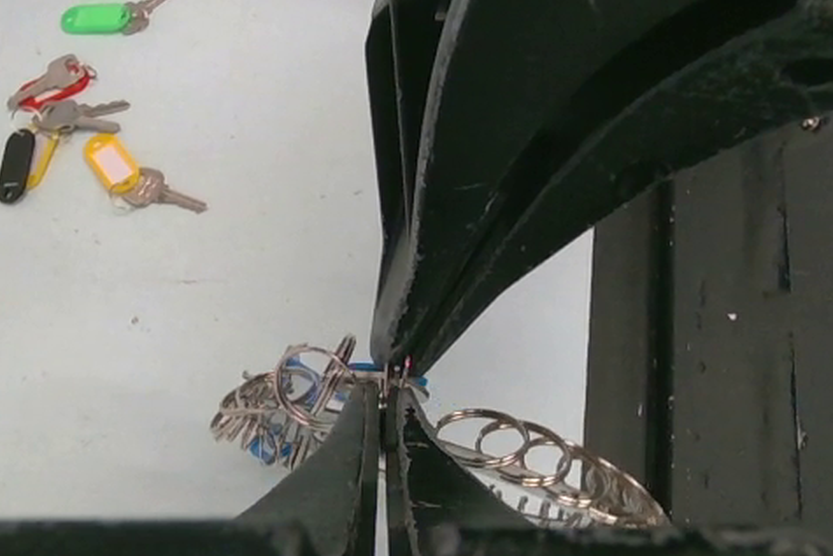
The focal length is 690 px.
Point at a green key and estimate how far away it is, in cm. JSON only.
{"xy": [100, 18], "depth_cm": 45.0}
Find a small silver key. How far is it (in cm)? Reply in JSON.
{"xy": [141, 9], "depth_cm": 45.3}
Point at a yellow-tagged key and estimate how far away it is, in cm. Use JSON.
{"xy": [109, 158], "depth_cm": 41.4}
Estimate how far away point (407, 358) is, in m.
0.159
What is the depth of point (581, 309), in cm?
36.8
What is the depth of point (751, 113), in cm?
9.2
